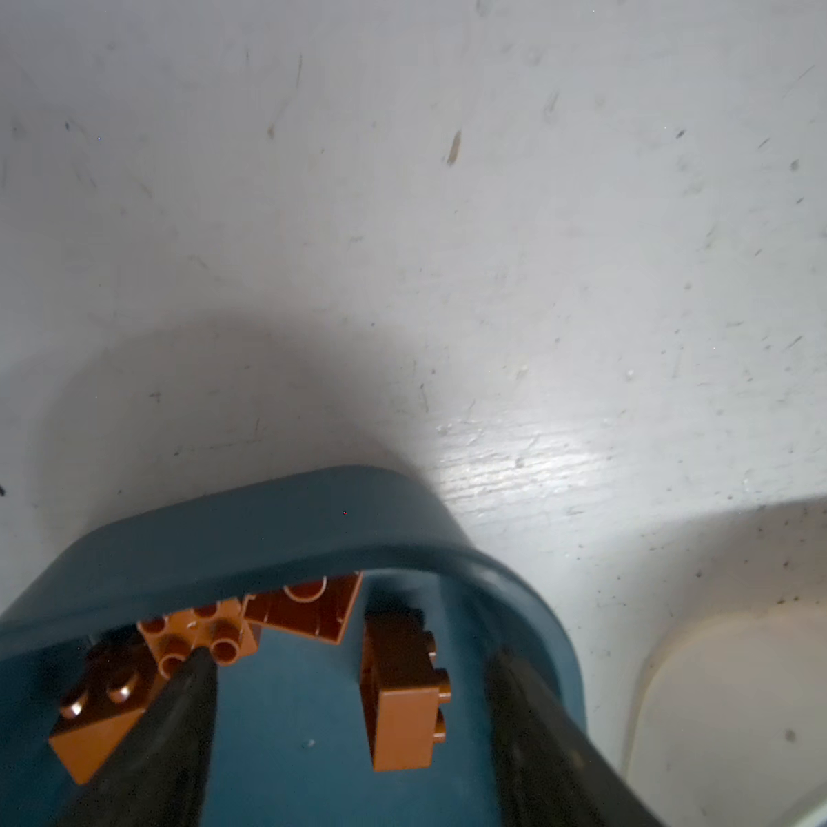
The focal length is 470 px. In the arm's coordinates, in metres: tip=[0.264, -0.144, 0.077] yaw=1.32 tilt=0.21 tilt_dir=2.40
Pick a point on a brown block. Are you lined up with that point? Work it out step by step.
Brown block: at (106, 701)
Where the gripper would land: (326, 504)
Error right in the image ≈ -0.069 m
Error up in the image ≈ -0.046 m
Image right, in the arm's axes = (cos(yaw), sin(yaw)) = (cos(1.32), sin(1.32)) = (0.248, 0.969)
Image up, in the arm's axes = (-sin(yaw), cos(yaw)) = (-0.969, 0.248)
Move = error right × image right + error up × image up = -0.069 × (0.248, 0.969) + (-0.046) × (-0.969, 0.248) = (0.027, -0.078) m
Goal = tip + move = (0.264, -0.144) + (0.027, -0.078) = (0.291, -0.222) m
Length of the move = √(0.027² + (-0.078)²) = 0.083 m
Lined up (within 0.02 m)? 0.083 ≥ 0.02, so no
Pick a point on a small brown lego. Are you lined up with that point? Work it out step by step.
Small brown lego: at (404, 687)
Where the gripper would land: (326, 504)
Error right in the image ≈ 0.021 m
Error up in the image ≈ -0.043 m
Image right, in the arm's axes = (cos(yaw), sin(yaw)) = (cos(1.32), sin(1.32)) = (0.248, 0.969)
Image up, in the arm's axes = (-sin(yaw), cos(yaw)) = (-0.969, 0.248)
Move = error right × image right + error up × image up = 0.021 × (0.248, 0.969) + (-0.043) × (-0.969, 0.248) = (0.047, 0.010) m
Goal = tip + move = (0.264, -0.144) + (0.047, 0.010) = (0.311, -0.134) m
Length of the move = √(0.047² + 0.010²) = 0.048 m
Lined up (within 0.02 m)? 0.048 ≥ 0.02, so no
